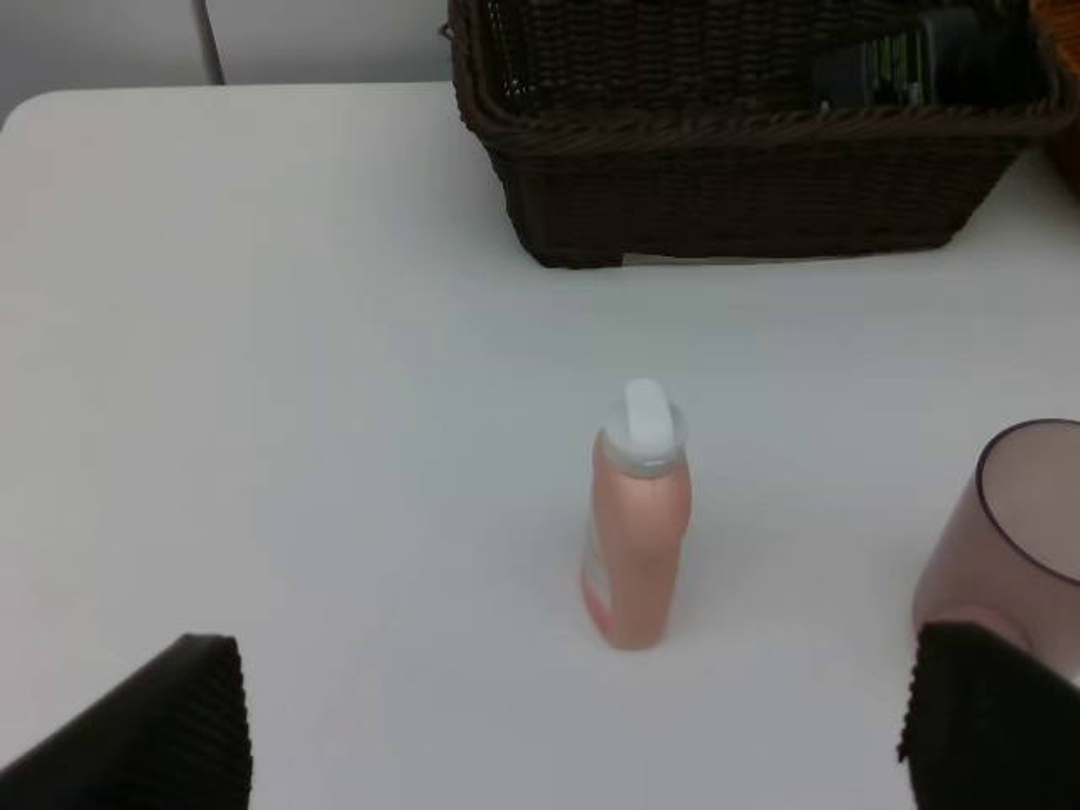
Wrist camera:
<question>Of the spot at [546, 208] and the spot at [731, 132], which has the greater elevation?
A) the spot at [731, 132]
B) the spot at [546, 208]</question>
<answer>A) the spot at [731, 132]</answer>
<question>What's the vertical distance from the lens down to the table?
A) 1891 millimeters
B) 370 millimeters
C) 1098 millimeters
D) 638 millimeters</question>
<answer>B) 370 millimeters</answer>
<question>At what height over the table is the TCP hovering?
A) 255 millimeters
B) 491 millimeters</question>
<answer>A) 255 millimeters</answer>
